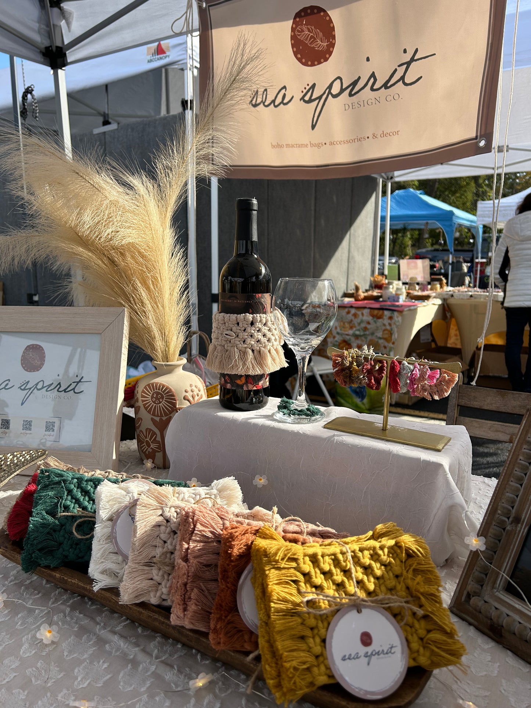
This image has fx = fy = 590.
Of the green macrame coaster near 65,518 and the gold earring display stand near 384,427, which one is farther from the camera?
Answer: the gold earring display stand
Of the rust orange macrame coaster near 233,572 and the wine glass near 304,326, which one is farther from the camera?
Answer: the wine glass
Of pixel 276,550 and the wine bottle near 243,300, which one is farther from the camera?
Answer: the wine bottle near 243,300
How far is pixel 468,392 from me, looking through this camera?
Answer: about 89.4 centimeters
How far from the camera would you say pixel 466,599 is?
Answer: about 61.6 centimeters
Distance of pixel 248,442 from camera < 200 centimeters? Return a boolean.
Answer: true
